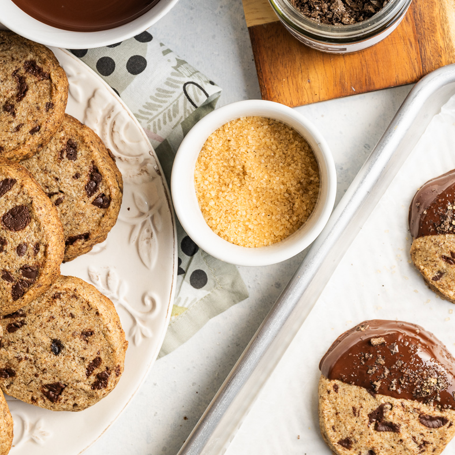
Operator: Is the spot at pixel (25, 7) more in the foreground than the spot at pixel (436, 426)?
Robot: yes
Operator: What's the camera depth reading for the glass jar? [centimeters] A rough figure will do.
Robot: 33 cm
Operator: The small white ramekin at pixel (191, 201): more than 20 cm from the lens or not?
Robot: yes
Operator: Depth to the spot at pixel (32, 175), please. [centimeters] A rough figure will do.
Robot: 35 cm
